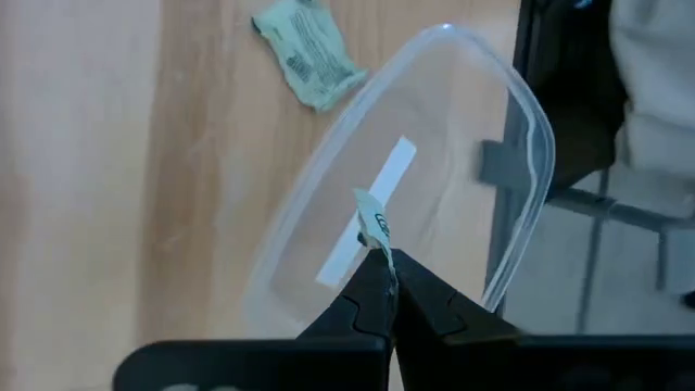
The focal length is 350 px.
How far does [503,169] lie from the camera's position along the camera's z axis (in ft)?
0.67

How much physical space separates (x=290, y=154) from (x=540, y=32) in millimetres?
176

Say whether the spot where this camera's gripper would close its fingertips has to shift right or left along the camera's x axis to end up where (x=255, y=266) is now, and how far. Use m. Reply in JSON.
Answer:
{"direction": "left", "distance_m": 0.049}

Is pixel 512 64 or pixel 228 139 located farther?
pixel 512 64

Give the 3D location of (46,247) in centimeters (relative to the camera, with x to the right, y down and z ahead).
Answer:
(-10.1, 1.6, 11.5)

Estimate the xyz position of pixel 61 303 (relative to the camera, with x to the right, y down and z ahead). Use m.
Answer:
(-0.098, 0.035, 0.118)

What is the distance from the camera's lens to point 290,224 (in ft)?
0.49

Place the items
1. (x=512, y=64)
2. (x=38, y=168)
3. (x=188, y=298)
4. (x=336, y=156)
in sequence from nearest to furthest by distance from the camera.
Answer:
(x=38, y=168) → (x=188, y=298) → (x=336, y=156) → (x=512, y=64)

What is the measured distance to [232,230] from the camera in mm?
142

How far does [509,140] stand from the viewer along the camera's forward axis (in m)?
0.21

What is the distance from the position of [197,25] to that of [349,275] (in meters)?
0.12

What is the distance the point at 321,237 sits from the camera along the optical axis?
0.519 feet

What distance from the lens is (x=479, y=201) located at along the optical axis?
0.20 metres

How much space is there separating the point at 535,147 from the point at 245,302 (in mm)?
190

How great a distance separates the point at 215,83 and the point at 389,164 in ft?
0.28

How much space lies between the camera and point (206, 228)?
0.450 ft

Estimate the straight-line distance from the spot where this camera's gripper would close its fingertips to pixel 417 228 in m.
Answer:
0.08

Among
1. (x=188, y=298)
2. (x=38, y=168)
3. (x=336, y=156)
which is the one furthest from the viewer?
(x=336, y=156)

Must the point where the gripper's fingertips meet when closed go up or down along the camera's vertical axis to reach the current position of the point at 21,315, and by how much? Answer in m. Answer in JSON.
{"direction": "down", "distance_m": 0.019}

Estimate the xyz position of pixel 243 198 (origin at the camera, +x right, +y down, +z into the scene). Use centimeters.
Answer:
(-4.3, 0.0, 14.3)

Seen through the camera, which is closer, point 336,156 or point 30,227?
point 30,227

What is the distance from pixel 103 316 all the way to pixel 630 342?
0.487 ft

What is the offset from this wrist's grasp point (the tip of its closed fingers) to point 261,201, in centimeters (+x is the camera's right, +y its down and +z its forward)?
(-4.7, -1.8, 3.6)

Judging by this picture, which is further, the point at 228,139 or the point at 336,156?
the point at 336,156

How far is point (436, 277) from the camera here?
8.4 cm

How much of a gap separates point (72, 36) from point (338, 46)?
96 millimetres

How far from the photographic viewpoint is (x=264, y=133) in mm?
144
